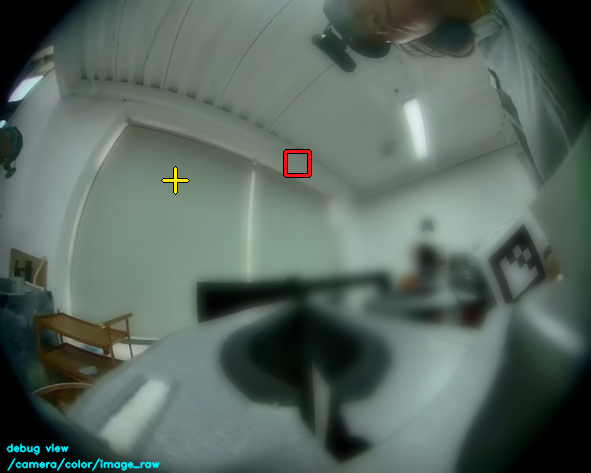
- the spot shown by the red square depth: 2.09 m
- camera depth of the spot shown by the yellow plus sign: 1.09 m
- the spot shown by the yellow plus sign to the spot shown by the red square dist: 1.69 m
